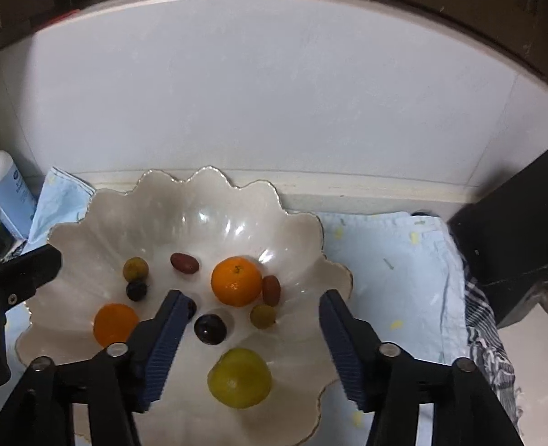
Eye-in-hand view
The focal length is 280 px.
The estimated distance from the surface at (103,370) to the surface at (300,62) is 24.9 cm.
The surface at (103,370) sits 6.1 cm from the camera.
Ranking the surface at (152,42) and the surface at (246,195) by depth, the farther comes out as the surface at (246,195).
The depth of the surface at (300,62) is 21.4 cm.
